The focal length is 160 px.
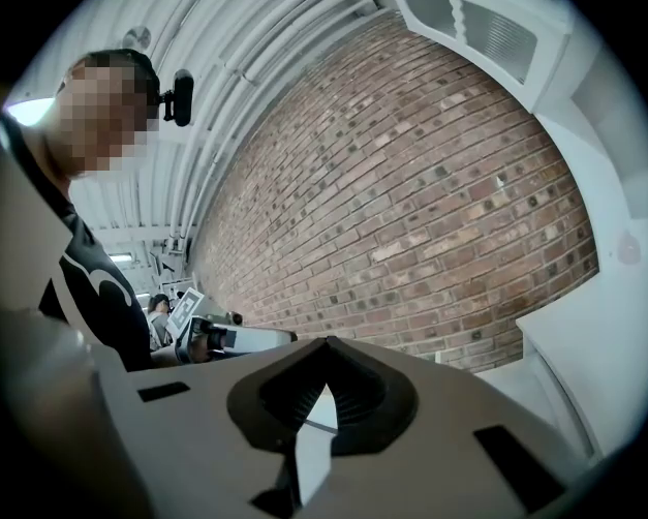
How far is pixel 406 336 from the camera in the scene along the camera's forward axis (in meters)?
0.548

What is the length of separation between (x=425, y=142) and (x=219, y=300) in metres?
2.320

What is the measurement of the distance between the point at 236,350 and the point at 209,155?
5.742ft

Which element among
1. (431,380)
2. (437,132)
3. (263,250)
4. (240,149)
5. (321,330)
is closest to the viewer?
(431,380)

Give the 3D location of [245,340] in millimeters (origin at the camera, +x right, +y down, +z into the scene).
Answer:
(-85, 88, 148)

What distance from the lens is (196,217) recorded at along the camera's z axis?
1819 mm

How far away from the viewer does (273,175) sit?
3.029 feet

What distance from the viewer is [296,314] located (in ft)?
2.972

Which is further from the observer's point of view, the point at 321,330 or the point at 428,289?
the point at 321,330

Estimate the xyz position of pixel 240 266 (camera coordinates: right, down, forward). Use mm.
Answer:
(-727, 58, 1265)

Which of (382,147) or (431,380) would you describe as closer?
(431,380)

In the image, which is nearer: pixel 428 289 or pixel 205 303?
pixel 205 303

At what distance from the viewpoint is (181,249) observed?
2.203 meters

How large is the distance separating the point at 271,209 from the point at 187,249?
9.438 ft

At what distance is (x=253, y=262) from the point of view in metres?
1.121

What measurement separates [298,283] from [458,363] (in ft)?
2.767

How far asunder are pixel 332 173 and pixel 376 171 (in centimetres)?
21.5

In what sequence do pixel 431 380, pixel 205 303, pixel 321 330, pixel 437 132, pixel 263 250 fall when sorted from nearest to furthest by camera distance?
pixel 431 380
pixel 205 303
pixel 437 132
pixel 321 330
pixel 263 250

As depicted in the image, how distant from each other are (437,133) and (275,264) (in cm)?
104.5

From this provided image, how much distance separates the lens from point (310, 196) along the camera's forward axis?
0.764 meters

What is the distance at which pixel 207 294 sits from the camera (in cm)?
207.8

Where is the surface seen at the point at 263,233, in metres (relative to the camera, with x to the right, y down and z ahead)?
(-0.417, -0.180, 1.022)

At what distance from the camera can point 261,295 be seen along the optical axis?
1.098 meters
